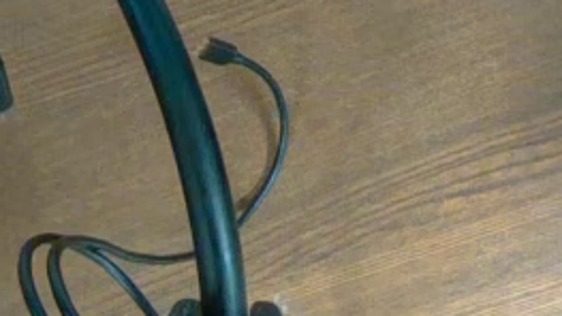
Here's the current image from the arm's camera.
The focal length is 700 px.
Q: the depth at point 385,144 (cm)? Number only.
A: 48.4
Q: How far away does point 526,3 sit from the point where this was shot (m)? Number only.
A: 0.482
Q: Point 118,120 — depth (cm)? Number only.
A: 50.3
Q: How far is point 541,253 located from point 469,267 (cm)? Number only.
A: 4.7
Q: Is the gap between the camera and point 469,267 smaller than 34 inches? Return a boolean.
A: True
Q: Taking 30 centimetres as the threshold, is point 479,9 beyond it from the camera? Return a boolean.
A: True
